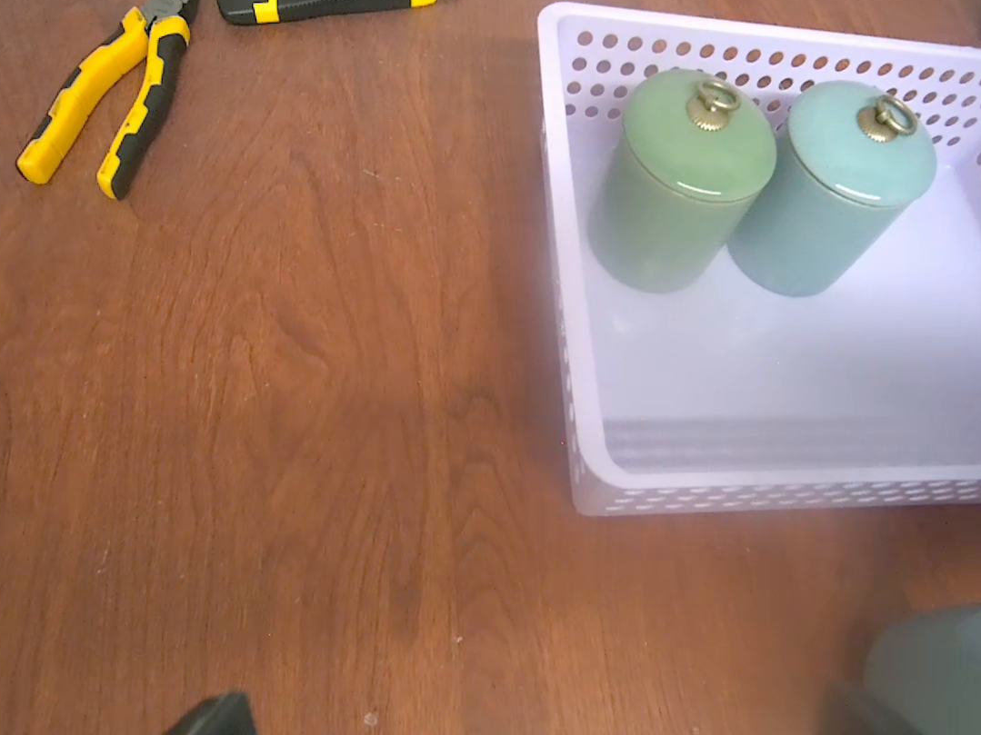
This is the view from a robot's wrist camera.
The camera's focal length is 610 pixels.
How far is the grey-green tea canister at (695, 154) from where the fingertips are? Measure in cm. 25.5 centimetres.
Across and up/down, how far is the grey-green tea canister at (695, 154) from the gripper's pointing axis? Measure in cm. Right by 7.4 centimetres / up by 3.9 centimetres.
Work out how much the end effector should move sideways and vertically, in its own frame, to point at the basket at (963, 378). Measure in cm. Right by 25.7 centimetres / down by 8.8 centimetres.
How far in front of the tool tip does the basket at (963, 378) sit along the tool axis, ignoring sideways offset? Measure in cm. 26.6 centimetres.
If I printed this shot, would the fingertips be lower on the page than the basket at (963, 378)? Yes.
